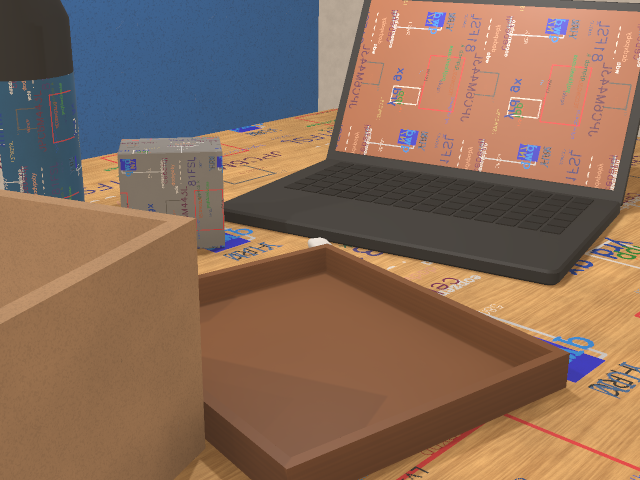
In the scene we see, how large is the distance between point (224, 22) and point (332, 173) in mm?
507

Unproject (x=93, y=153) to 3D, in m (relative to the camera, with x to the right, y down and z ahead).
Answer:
(-0.302, -0.116, 1.184)

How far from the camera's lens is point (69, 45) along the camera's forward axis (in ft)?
1.959

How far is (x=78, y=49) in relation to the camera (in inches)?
44.54

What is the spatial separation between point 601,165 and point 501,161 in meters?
0.094

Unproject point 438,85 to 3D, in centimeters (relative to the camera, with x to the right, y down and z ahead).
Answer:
(12.1, -15.7, 90.3)

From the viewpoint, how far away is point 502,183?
856mm

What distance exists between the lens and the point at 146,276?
36.9 centimetres

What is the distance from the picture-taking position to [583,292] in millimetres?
633

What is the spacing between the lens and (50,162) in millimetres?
596

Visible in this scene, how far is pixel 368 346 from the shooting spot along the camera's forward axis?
54.2 centimetres

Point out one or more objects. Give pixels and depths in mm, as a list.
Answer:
- laptop (473, 136): 877 mm
- tray (351, 366): 517 mm

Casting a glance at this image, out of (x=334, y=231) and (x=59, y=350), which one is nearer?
(x=59, y=350)

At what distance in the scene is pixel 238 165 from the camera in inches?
37.98

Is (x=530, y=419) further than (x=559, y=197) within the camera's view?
No

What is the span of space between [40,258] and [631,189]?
0.640m

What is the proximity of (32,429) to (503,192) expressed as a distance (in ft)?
1.936

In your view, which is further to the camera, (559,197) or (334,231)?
(559,197)
